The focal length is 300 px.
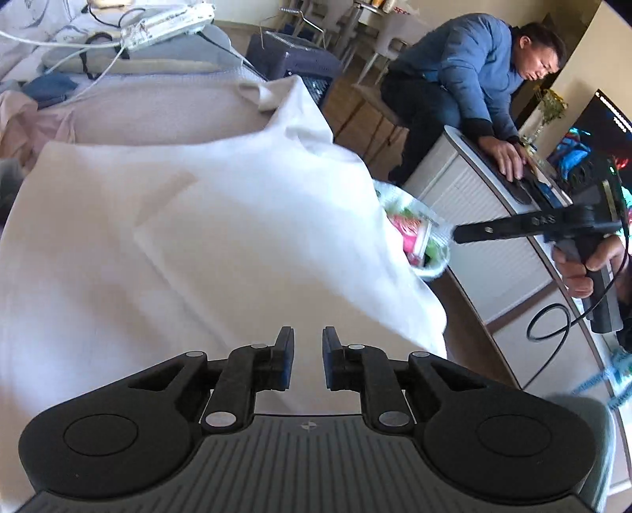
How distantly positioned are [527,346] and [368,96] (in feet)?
3.410

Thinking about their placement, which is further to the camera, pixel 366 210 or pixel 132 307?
pixel 366 210

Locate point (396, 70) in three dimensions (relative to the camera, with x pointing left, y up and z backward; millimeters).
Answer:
(-345, 747, -917)

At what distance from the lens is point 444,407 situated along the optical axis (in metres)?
0.061

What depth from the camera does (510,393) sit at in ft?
0.197

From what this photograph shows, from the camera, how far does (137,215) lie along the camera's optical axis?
22.2cm

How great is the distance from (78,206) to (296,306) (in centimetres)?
20.7

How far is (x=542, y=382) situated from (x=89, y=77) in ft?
3.788

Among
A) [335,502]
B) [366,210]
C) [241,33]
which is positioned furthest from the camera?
[241,33]

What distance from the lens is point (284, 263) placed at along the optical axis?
0.252 meters

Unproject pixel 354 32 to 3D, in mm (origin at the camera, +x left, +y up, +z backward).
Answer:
(-407, 2002, -1939)

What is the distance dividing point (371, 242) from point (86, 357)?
0.922 feet

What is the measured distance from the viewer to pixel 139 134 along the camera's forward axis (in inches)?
10.82

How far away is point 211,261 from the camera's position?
0.226 m

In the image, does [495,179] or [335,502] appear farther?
[495,179]

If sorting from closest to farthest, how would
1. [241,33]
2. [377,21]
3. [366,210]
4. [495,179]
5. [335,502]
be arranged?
1. [335,502]
2. [366,210]
3. [495,179]
4. [377,21]
5. [241,33]

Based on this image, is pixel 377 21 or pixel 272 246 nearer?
pixel 272 246

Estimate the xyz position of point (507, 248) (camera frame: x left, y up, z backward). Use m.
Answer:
(-0.458, 0.037, -0.562)

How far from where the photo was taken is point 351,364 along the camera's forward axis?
3.85 inches

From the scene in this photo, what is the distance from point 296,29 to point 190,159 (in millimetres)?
2867

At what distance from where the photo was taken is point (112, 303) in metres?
0.164

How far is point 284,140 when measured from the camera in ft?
0.995

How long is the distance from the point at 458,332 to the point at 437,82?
2.639 feet
